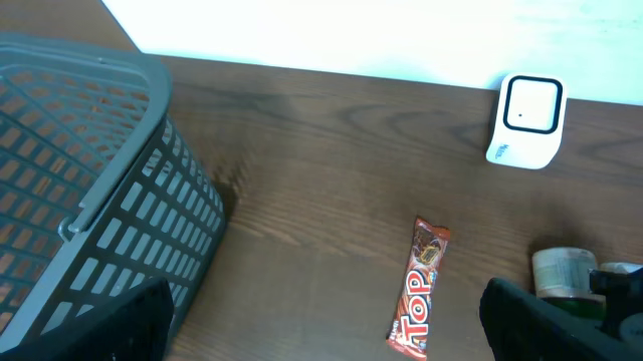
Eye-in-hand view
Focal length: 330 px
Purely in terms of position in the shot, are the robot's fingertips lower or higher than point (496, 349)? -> Higher
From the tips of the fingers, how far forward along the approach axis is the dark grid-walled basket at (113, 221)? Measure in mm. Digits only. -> 163
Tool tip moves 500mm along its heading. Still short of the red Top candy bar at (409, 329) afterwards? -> Nope
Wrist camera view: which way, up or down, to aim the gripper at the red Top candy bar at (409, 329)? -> down
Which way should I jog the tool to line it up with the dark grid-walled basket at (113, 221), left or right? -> left
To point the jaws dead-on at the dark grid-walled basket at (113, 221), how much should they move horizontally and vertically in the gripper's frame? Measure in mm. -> 180 to the left, 81 down
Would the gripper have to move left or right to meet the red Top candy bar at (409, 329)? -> right
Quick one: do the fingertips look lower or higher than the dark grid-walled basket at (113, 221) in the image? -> Lower
